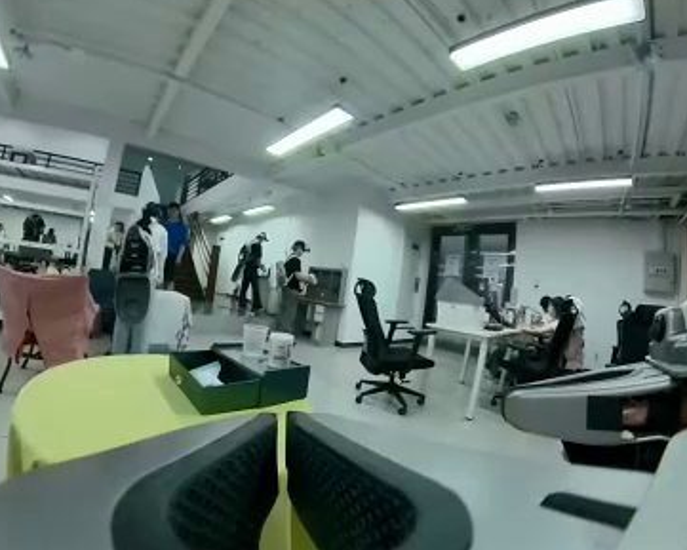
Of the surface at (164,107) and the surface at (261,21), the more distant from the viewpoint is the surface at (164,107).
The estimated depth of the surface at (400,141) from the camera is 3.8 metres.
As for the surface at (505,254) and the surface at (164,299), the farther away is the surface at (505,254).
The surface at (101,219) appears at a camera distance of 3.0 metres.
The range from the camera to the surface at (94,389) is 0.4 metres.
The surface at (94,389) lies at a distance from the surface at (505,254) of about 6.4 metres.
The estimated distance from the surface at (164,299) to the surface at (164,107) is 2.3 metres.
